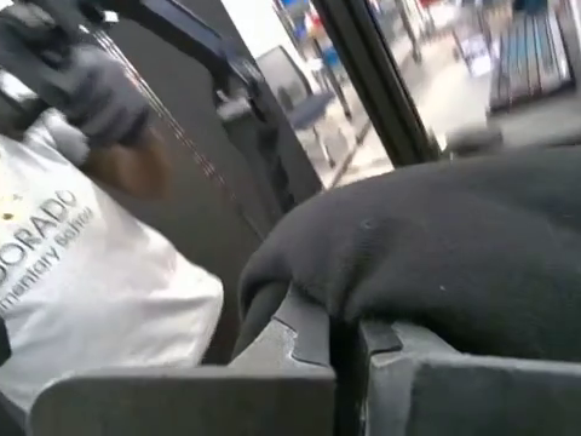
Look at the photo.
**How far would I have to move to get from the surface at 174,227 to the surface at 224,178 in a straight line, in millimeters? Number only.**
473

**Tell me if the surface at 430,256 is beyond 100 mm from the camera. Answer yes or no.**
No

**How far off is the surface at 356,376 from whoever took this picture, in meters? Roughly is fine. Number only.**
0.07

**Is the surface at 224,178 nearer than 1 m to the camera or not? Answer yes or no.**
No

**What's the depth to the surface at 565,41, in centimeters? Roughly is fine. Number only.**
85

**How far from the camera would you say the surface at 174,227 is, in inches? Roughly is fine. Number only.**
82

